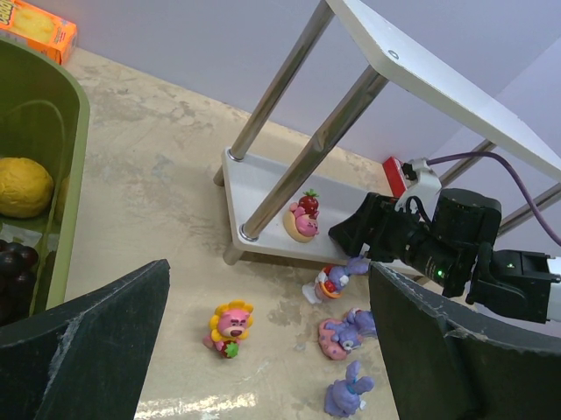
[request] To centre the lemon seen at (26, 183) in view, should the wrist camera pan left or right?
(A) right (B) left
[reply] B
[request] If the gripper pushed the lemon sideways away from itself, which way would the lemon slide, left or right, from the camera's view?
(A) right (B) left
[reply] B
